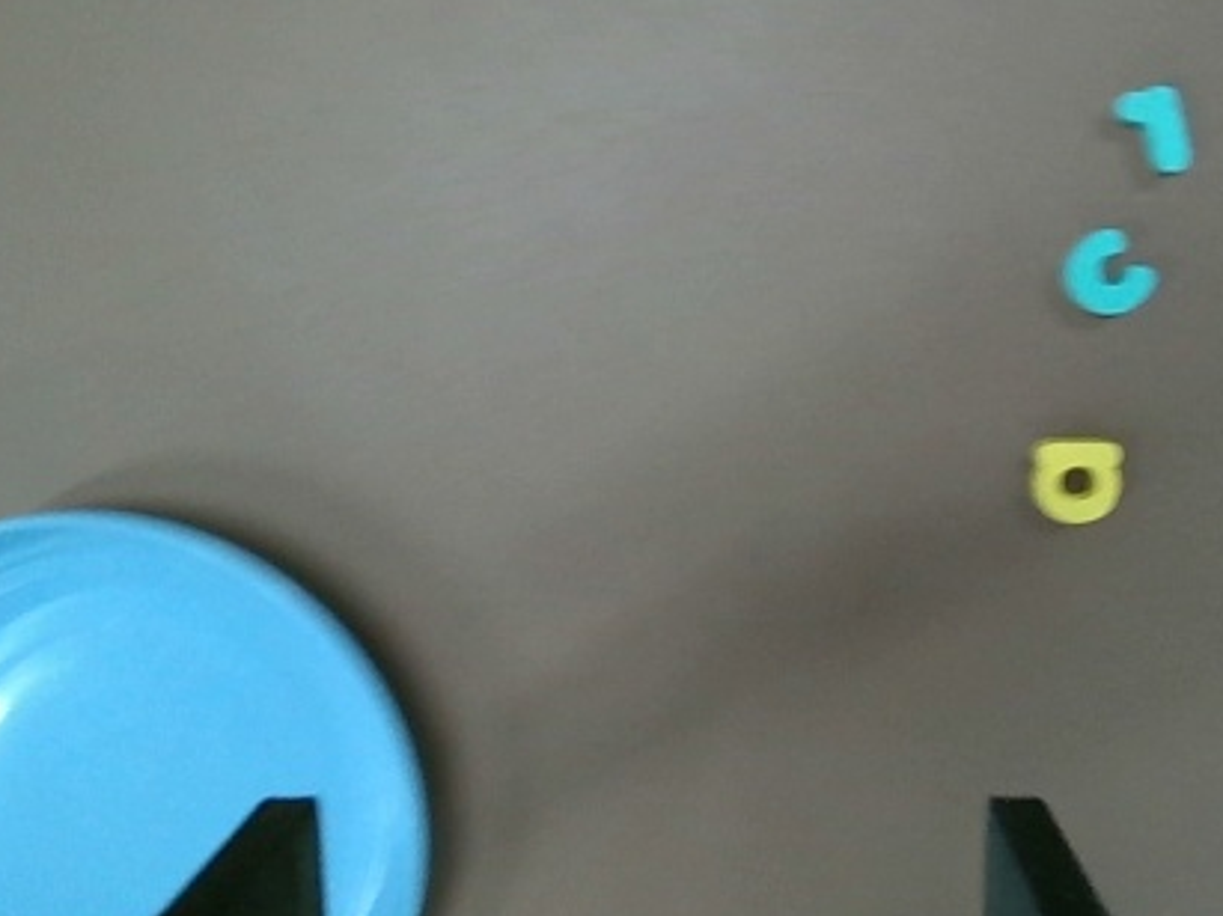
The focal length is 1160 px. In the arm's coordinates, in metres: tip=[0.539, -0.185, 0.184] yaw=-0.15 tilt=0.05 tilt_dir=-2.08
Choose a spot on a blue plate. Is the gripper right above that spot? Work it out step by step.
Blue plate: pixel (55, 703)
Going straight down, the gripper lands at: (707, 505)
Gap right in the image ~ -0.205 m
Gap up in the image ~ -0.057 m
Image right, in the arm's axes = (cos(yaw), sin(yaw)) = (cos(-0.15), sin(-0.15)) = (0.989, -0.149)
Image up, in the arm's axes = (-sin(yaw), cos(yaw)) = (0.149, 0.989)
Move = gap right * image right + gap up * image up = -0.205 * (0.989, -0.149) + (-0.057) * (0.149, 0.989) = (-0.211, -0.026) m
Target = tip + move = (0.539, -0.185) + (-0.211, -0.026) = (0.328, -0.211) m
Length of the move = sqrt((-0.211)**2 + (-0.026)**2) = 0.213 m
Lined up (within 0.02 m)? 0.213 >= 0.02, so no
